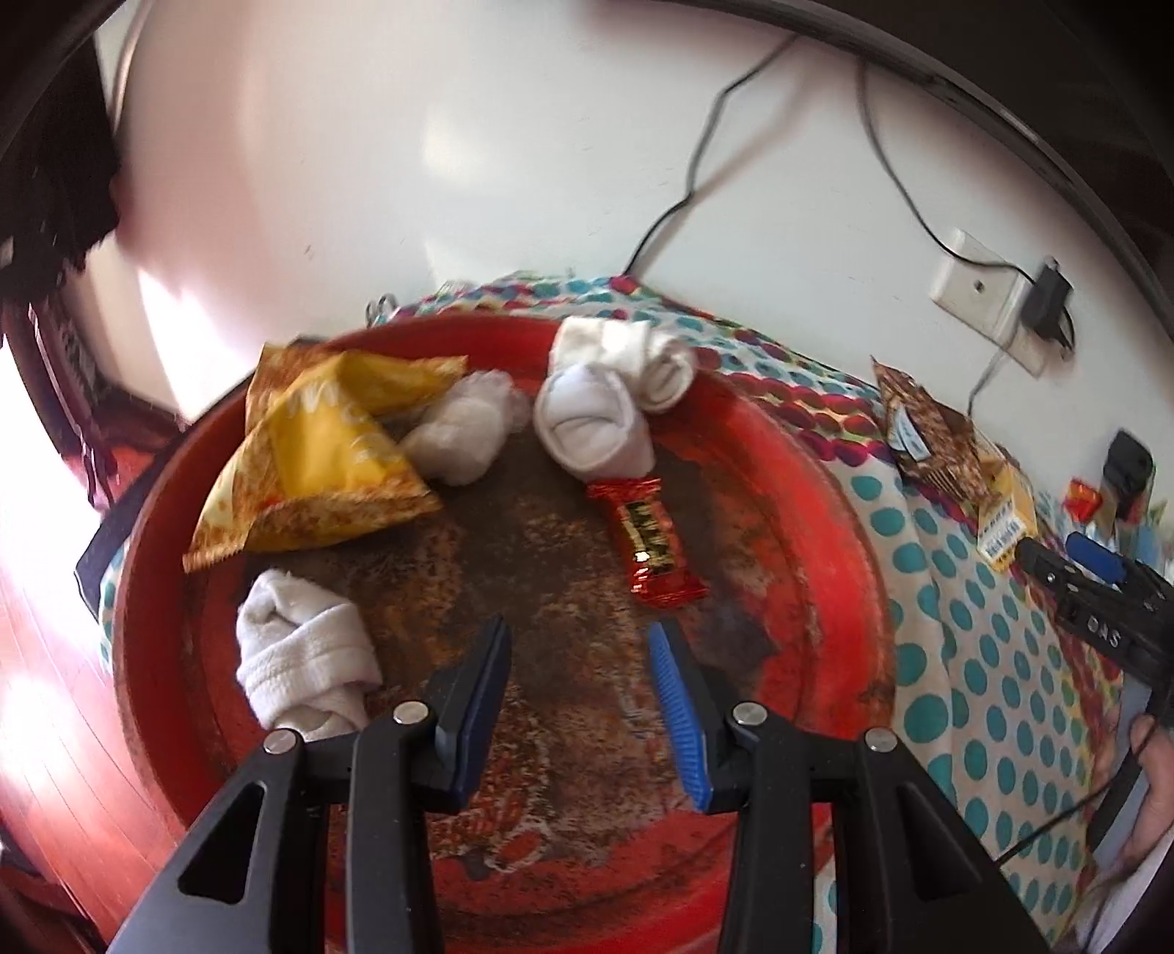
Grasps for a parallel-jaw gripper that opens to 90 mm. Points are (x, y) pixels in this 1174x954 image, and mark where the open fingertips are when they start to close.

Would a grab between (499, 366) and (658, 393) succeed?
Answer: No

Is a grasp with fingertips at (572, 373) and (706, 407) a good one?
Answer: No

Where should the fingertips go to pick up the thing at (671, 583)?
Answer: [[525, 407], [668, 447]]

